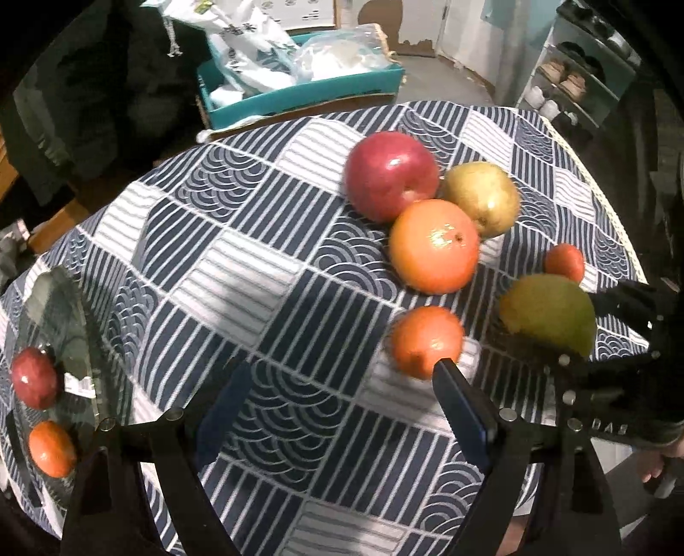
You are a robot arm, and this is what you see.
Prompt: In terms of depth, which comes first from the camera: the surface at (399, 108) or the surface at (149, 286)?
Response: the surface at (149, 286)

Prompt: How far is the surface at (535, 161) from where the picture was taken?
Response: The depth is 25.4 centimetres.

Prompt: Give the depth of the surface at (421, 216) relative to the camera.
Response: I'd estimate 15.6 centimetres.

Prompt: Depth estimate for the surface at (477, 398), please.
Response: About 7.8 centimetres.

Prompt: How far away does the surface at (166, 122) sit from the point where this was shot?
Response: About 40.1 centimetres from the camera.

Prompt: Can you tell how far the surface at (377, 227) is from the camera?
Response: The surface at (377, 227) sits about 20.9 centimetres away.

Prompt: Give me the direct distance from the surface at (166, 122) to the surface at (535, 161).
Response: Approximately 69.9 centimetres.

